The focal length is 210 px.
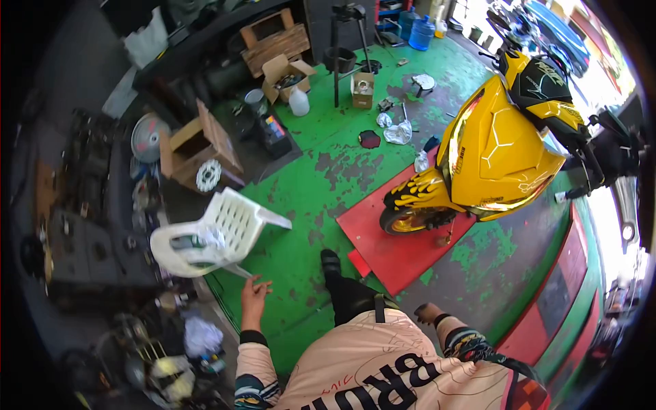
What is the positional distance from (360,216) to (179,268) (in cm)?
99.2

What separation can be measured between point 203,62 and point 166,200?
1.273 metres

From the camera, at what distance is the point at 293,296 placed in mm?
1236

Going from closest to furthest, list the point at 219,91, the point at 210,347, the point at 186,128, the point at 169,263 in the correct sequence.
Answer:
the point at 169,263 → the point at 210,347 → the point at 186,128 → the point at 219,91

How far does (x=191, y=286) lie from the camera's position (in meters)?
1.138

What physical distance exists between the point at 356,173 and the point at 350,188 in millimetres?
124

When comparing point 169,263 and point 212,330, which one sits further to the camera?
point 212,330

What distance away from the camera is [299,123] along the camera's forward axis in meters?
1.650

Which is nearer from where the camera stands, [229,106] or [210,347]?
[210,347]

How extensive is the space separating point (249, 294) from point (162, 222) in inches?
55.26

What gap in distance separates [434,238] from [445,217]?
31.4 cm

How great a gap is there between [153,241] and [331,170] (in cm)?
122.8

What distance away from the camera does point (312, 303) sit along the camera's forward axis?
122.7 centimetres

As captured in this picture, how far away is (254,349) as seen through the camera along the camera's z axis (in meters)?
0.356

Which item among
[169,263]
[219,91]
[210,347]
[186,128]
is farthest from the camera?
[219,91]

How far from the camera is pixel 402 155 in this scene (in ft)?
4.862

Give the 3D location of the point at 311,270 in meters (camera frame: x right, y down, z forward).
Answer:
(-0.133, 0.458, 1.290)

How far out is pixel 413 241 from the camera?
3.832 ft

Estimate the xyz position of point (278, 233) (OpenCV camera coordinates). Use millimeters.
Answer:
(-380, 237, 1432)

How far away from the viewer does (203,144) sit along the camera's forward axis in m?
1.548

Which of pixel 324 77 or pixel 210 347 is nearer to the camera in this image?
pixel 210 347

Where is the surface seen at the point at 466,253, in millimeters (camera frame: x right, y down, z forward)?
(970, 391, 1269)

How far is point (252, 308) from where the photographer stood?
0.452 metres
